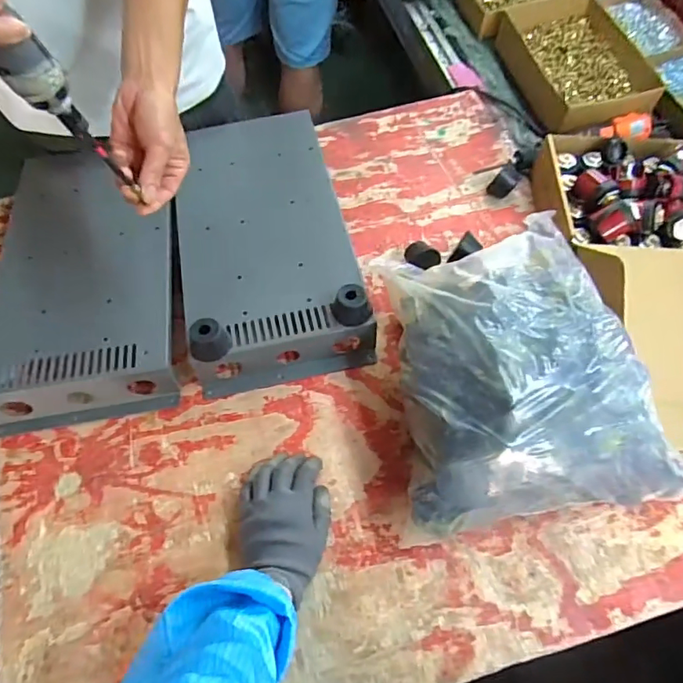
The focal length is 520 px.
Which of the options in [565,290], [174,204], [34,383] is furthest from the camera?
[174,204]

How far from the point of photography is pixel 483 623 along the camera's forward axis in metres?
0.542

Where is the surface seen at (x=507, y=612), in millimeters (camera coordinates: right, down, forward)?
(175, 287, 546)

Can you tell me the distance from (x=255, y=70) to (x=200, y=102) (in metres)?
1.494

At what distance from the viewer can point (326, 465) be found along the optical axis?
0.622 meters

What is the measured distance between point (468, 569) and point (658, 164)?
617mm

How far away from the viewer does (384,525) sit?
1.950ft

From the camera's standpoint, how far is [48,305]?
2.182 feet

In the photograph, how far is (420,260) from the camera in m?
0.717

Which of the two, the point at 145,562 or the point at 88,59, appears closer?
the point at 145,562

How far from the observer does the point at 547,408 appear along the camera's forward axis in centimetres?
48.3

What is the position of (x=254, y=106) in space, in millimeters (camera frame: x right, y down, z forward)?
(-374, -1014, 2236)

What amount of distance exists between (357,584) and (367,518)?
7.0 centimetres

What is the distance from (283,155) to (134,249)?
0.274 m

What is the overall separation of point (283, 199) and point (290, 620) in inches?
21.59

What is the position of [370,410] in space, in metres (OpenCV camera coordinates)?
(0.036, 0.086, 0.650)

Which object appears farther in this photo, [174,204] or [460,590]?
[174,204]

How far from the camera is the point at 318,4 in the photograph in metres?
1.285

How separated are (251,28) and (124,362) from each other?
3.965 ft

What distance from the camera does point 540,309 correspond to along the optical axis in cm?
52.6

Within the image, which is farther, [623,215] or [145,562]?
[623,215]

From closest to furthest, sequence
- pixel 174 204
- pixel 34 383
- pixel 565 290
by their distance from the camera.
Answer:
pixel 565 290 < pixel 34 383 < pixel 174 204

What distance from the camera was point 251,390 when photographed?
0.670 meters
